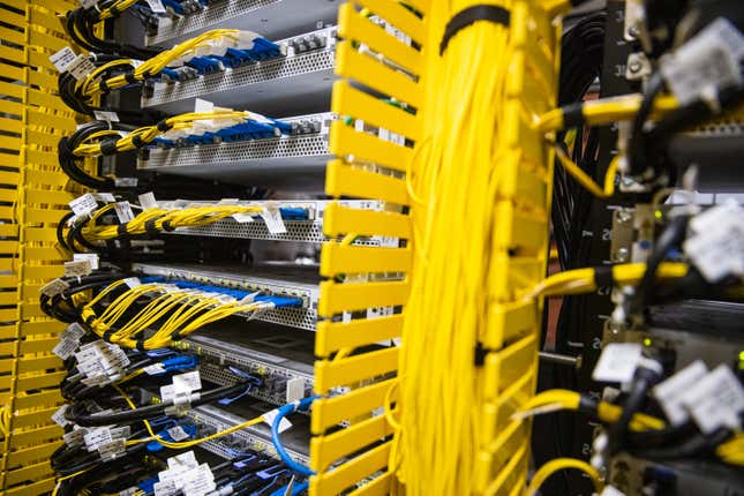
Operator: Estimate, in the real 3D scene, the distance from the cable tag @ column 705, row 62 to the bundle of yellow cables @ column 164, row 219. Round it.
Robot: around 0.67 m
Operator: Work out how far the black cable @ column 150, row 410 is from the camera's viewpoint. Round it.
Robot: around 0.68 m
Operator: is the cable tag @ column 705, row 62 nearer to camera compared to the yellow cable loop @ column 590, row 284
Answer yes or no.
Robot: yes
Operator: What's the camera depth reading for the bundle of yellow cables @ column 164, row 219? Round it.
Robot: around 0.72 m
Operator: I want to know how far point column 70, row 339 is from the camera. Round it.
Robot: around 0.90 m
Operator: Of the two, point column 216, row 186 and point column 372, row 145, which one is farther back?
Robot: point column 216, row 186
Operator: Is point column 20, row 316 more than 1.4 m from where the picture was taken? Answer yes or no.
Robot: no
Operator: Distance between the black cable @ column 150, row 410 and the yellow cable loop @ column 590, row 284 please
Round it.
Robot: around 0.60 m
